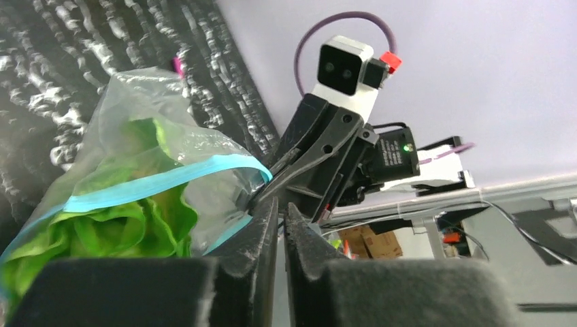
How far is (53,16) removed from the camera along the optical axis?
373mm

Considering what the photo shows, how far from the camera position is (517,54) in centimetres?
60.9

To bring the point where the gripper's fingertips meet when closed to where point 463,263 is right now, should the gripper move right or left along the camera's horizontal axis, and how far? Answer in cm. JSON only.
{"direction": "right", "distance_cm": 2.2}

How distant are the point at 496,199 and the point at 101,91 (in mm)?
890

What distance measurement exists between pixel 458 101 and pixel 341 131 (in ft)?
1.940

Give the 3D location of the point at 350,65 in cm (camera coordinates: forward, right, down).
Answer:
(25.0, 5.8, -8.6)

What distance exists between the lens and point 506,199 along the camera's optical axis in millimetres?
737

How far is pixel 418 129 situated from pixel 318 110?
1.930 feet

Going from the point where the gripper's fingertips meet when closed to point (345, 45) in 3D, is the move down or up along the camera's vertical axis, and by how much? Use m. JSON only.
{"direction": "up", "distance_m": 0.121}

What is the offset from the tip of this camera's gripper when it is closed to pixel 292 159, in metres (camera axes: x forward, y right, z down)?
(0.080, 0.009, -0.024)

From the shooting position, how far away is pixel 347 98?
26.8 centimetres

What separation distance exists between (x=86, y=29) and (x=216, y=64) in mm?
284

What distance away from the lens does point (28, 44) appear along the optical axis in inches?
13.41

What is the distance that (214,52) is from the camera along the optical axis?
664 millimetres

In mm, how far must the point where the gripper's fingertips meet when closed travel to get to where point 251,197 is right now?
55

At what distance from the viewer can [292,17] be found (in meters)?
0.719

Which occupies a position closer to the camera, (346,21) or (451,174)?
(451,174)

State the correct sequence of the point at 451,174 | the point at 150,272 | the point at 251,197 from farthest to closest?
the point at 451,174, the point at 251,197, the point at 150,272

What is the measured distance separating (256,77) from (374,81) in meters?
0.582

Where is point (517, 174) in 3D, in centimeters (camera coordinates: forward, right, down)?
(71.7, 57.8, 2.1)

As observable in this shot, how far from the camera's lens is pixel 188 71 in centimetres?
57.1

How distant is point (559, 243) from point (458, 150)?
367mm

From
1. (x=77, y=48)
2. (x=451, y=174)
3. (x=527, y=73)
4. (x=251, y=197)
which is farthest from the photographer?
(x=527, y=73)

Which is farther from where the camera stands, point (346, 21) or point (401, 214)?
point (401, 214)

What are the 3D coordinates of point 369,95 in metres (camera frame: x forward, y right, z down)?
(0.267, 0.078, -0.064)

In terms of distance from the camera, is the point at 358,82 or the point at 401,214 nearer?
the point at 358,82

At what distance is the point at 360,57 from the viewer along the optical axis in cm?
24.2
